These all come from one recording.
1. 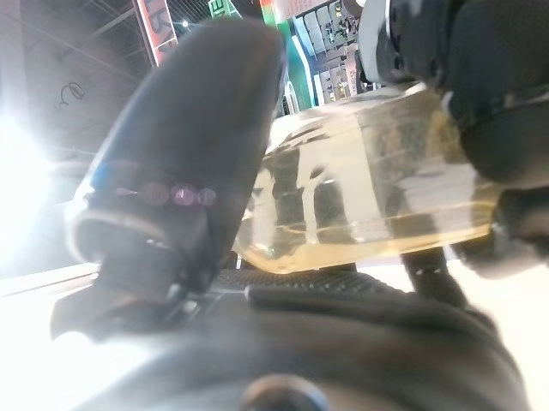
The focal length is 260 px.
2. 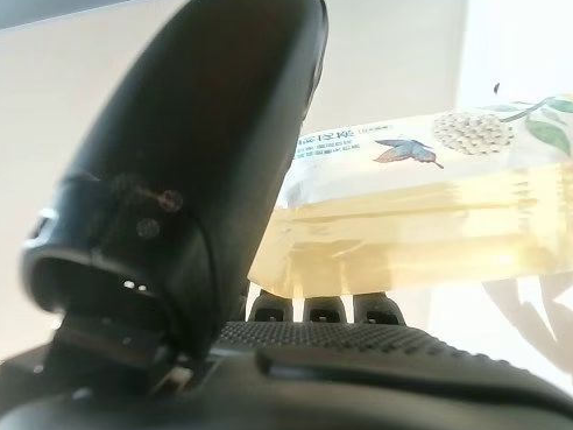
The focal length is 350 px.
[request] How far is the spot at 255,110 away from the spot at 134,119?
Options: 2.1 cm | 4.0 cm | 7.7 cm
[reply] 2.1 cm
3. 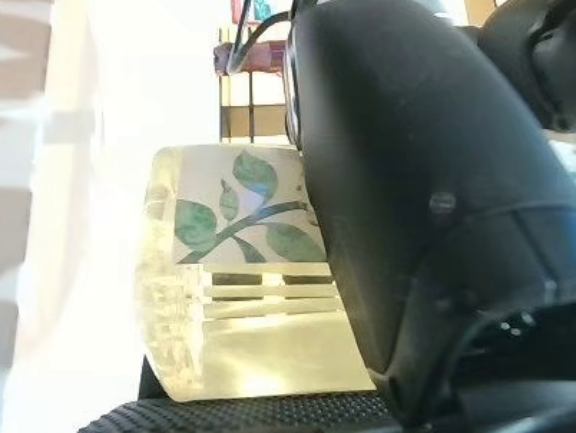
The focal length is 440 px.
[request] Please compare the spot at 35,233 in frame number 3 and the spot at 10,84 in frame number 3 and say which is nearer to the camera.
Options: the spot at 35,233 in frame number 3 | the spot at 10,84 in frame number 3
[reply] the spot at 35,233 in frame number 3
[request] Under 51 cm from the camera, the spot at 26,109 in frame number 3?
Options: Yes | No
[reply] Yes
